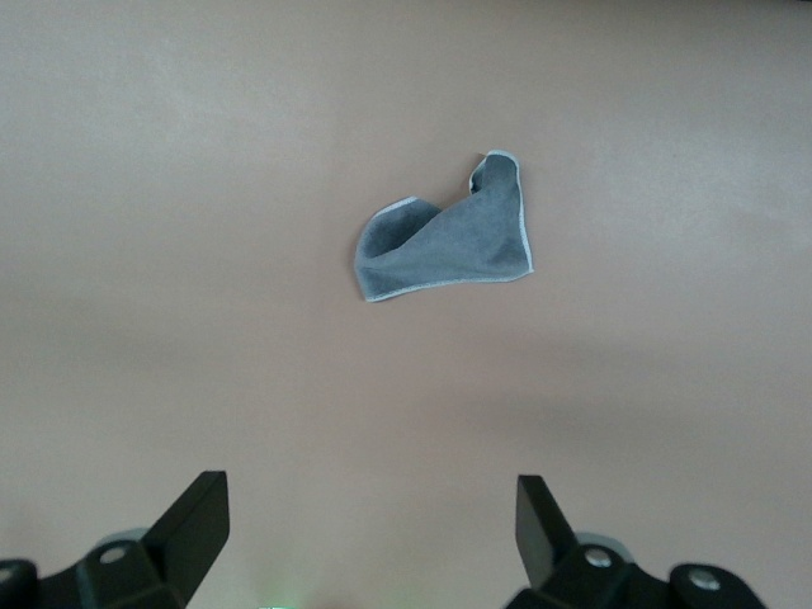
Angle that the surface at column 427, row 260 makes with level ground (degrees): 45
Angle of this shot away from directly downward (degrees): 12
